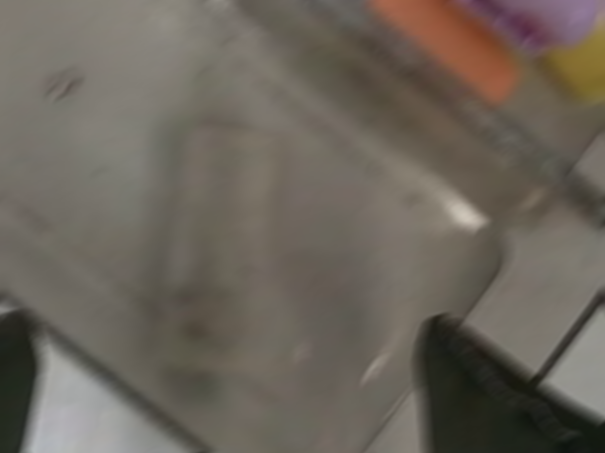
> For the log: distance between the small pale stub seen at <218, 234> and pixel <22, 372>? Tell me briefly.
Just about 3.2 inches.
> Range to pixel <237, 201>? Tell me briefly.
8.7 inches, roughly.
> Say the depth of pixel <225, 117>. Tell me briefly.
About 8.7 inches from the camera.
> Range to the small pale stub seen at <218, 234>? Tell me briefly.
8.7 inches or so.
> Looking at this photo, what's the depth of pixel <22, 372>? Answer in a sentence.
It's roughly 5.7 inches from the lens.
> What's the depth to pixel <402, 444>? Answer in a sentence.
It's roughly 8.0 inches from the lens.
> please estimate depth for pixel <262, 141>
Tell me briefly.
Roughly 8.7 inches.
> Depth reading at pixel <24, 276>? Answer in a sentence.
The camera is 8.5 inches from pixel <24, 276>.
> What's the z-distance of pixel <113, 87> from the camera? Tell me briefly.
Depth: 8.6 inches.
